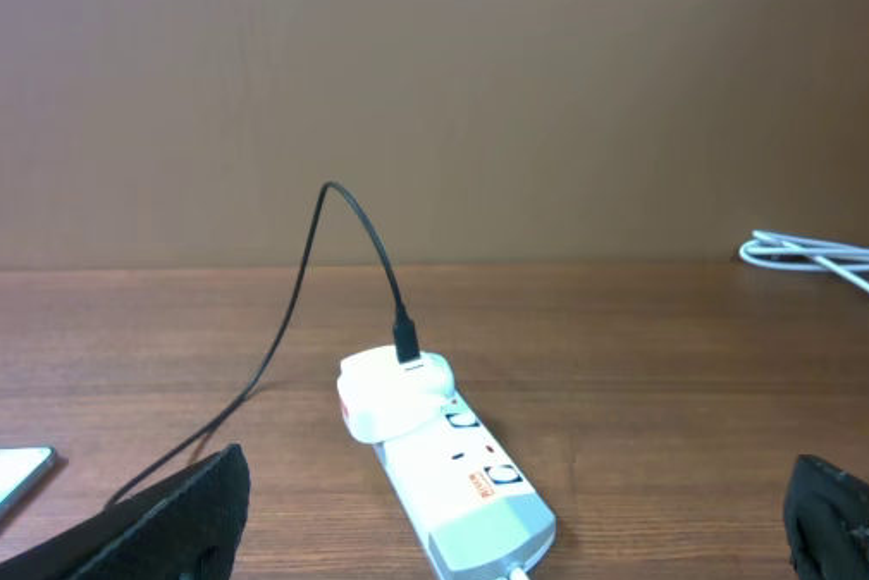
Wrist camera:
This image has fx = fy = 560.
| lateral correction for the phone at column 9, row 468 | left |
| the phone at column 9, row 468 camera depth (centimetres) | 33.8 |
